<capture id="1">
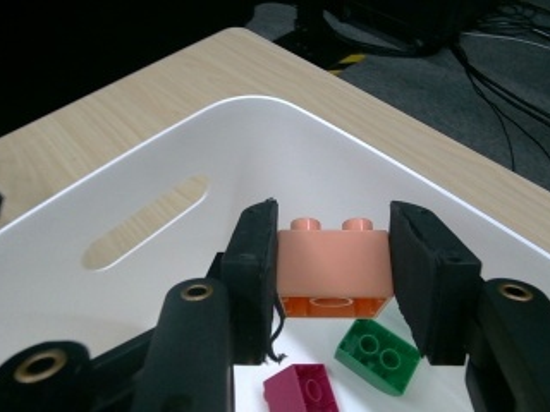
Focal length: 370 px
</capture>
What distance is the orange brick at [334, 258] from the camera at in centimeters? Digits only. 10.0
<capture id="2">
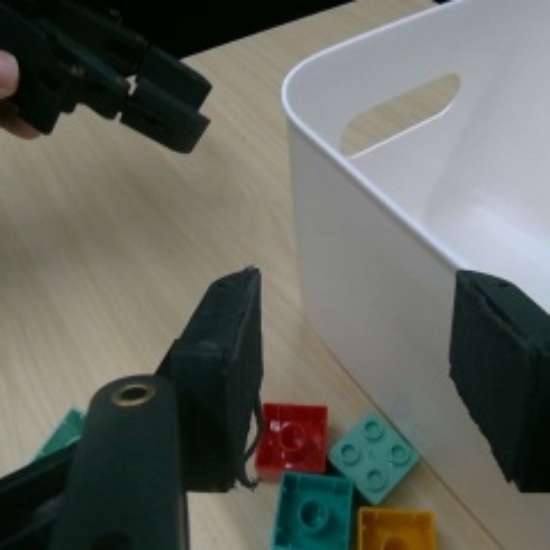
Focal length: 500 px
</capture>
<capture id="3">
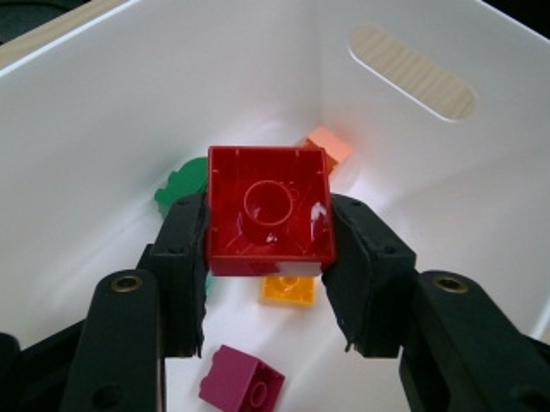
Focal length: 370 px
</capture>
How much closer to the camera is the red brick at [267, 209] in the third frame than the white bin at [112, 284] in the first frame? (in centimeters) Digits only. 11.9
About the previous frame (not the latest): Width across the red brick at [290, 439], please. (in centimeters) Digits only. 3.1
